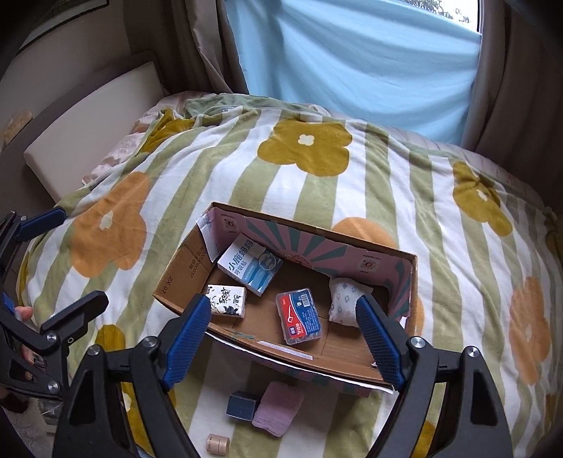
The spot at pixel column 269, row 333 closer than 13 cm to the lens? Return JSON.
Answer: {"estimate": false}
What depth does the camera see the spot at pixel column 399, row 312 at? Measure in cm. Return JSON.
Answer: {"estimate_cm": 24.0}
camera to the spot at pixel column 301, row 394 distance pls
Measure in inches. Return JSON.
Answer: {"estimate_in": 9.4}
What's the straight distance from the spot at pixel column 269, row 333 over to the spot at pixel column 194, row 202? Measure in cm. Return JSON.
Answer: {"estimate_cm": 29.6}
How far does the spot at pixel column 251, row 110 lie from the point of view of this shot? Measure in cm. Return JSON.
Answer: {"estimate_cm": 63.7}
